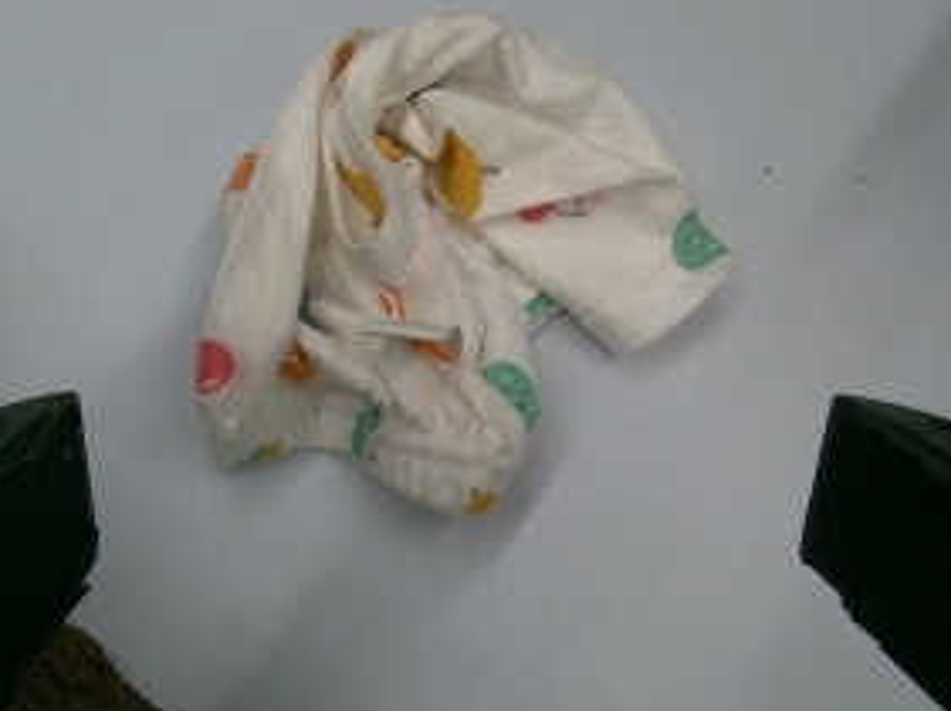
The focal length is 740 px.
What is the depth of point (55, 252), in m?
0.238
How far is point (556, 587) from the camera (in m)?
0.209
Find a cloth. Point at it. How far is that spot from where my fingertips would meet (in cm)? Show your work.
Where the fingertips would meet: pixel (458, 419), depth: about 11.2 cm
Cloth: pixel (455, 201), depth: about 21.8 cm
Forward = object depth - fingertip depth = 21.8 - 11.2 = 10.6 cm
Right of the fingertips: about 0.9 cm
Down from the fingertips: about -6.3 cm
Total distance = sqrt(forward^2 + right^2 + down^2) = sqrt(10.6^2 + 0.9^2 + (-6.3)^2) = 12.4 cm
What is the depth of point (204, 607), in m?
0.206
